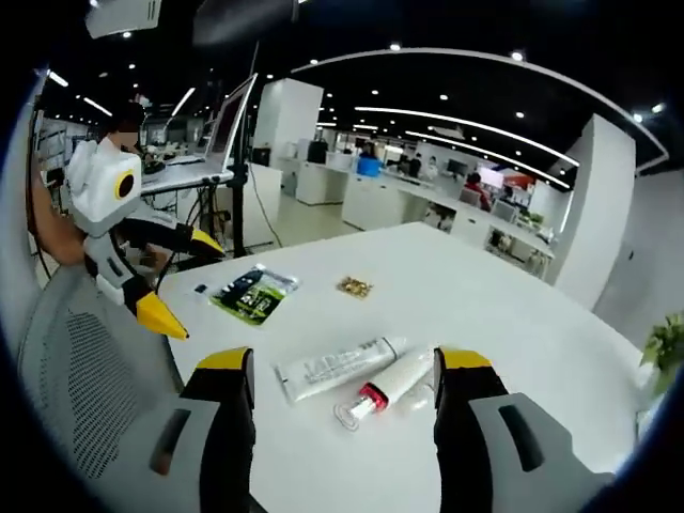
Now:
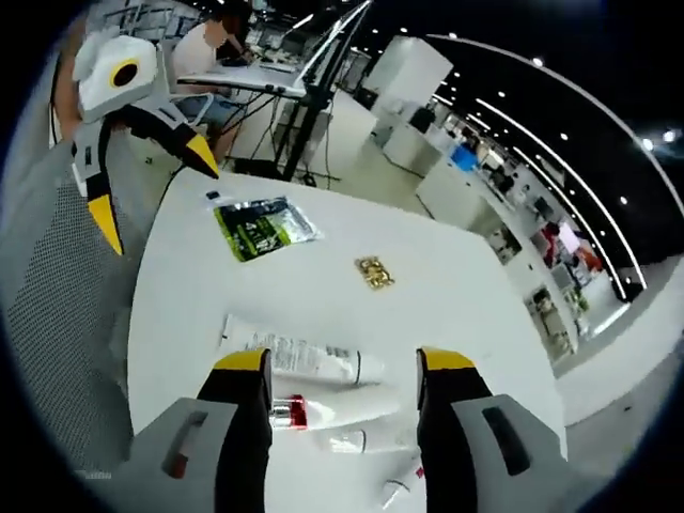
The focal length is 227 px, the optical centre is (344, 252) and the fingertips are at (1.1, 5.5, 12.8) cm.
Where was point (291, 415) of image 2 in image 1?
[372, 398]
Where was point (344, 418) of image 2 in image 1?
[406, 382]
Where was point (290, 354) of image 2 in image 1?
[341, 364]
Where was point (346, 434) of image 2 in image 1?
[420, 394]
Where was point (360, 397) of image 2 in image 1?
[406, 362]
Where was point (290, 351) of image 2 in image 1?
[340, 362]
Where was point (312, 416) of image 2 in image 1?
[387, 392]
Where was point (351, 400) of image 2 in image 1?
[400, 368]
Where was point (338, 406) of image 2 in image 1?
[395, 376]
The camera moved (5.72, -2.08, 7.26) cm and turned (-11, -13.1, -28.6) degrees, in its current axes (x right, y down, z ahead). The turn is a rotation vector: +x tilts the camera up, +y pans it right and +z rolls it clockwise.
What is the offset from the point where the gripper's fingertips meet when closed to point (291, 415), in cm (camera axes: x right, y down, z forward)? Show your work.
Match in image 1: (372, 398)
Lens distortion: large, but it mostly cancels out here
With the camera's turn undone = (372, 398) rotated by (11, 13.1, 28.6) degrees = (360, 354)
Shift in x = 360 - 291 = 69 px
Pixels from centre = 360 - 344 = 16 px
Depth = (focal length * move right - pixels from centre * move ahead) / shift = (227 * 5.72 - 16 * 7.26) / 69 = (1298.44 - 116.16) / 69 = 1182.28 / 69 = 17.1 cm
Right of the camera ~ -5.0 cm
Down from the camera ~ 15.6 cm
Offset = (right, down, depth) - fingertips = (-5.0, 15.6, 17.1) - (1.1, 5.5, 12.8) = (-6.1, 10.1, 4.3) cm
Between the fingers? no
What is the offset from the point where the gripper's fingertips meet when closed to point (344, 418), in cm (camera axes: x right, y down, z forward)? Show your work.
Match in image 1: (406, 382)
Lens distortion: too large to triangulate
Depth ~ 18.0 cm
Right of the camera ~ 0.1 cm
Down from the camera ~ 16.5 cm
Offset = (right, down, depth) - fingertips = (0.1, 16.5, 18.0) - (1.1, 5.5, 12.8) = (-1.0, 11.0, 5.2) cm
Between the fingers? no
